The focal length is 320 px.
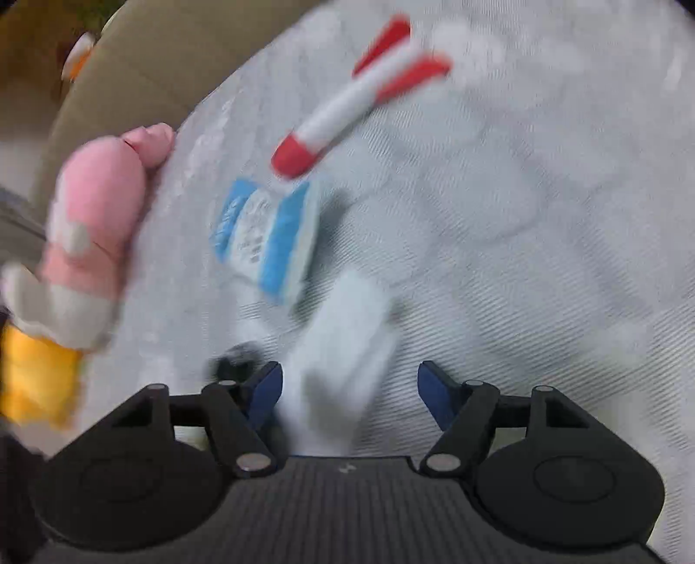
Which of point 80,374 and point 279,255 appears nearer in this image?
point 279,255

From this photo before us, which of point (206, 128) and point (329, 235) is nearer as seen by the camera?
point (329, 235)

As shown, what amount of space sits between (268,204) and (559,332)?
186mm

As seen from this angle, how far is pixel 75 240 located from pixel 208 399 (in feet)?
1.533

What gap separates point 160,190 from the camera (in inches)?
20.09

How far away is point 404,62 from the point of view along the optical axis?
20.9 centimetres

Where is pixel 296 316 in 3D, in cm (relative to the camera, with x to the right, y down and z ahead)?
(-3.7, 1.4, 22.2)

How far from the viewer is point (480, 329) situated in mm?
151

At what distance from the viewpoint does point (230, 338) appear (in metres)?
0.257

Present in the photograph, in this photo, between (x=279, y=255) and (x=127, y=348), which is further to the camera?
(x=127, y=348)

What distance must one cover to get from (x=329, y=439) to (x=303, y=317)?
0.083 m

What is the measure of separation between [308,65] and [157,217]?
343 mm

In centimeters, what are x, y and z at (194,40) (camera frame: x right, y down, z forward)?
(-33.4, -55.0, 47.0)

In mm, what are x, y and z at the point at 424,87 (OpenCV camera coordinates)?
(60, -171, 220)

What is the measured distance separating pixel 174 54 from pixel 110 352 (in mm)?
632

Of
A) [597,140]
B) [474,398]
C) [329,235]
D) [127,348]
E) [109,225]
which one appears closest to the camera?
[474,398]

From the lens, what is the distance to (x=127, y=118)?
58.3cm

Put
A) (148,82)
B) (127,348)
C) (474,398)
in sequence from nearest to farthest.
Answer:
(474,398)
(127,348)
(148,82)

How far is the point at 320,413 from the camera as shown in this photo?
18.8cm

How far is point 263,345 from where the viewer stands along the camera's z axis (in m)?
0.232

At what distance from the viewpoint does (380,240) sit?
20.2 centimetres

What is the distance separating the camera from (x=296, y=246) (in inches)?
7.91

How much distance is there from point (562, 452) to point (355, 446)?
5.24 inches
